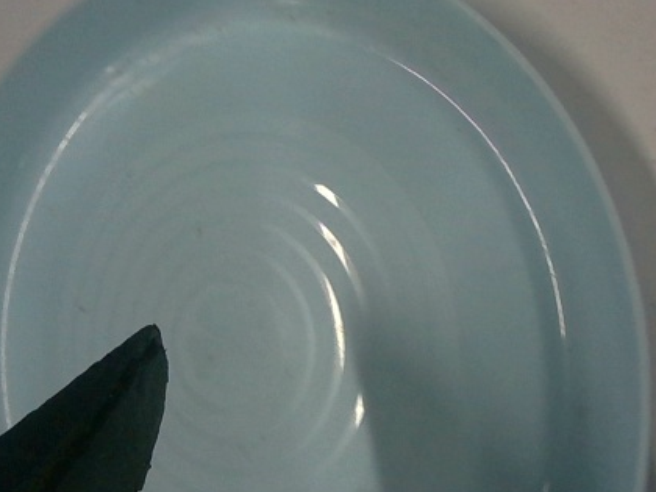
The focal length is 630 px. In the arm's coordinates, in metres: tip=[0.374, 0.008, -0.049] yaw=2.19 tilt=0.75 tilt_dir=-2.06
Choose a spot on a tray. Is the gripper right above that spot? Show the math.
Tray: at (280, 275)
Spot straight below the gripper: (466, 341)
Gap right in the picture: about -0.044 m
Gap up in the picture: about 0.013 m
Picture right, in the arm's axes = (cos(yaw), sin(yaw)) = (cos(2.19), sin(2.19)) = (-0.580, 0.814)
Picture up, in the arm's axes = (-sin(yaw), cos(yaw)) = (-0.814, -0.580)
Move = gap right * picture right + gap up * picture up = -0.044 * (-0.580, 0.814) + 0.013 * (-0.814, -0.580) = (0.015, -0.043) m
Target = tip + move = (0.374, 0.008) + (0.015, -0.043) = (0.389, -0.035) m
Length of the move = sqrt(0.015^2 + (-0.043)^2) = 0.046 m
Lined up (within 0.02 m)? 0.046 >= 0.02, so no
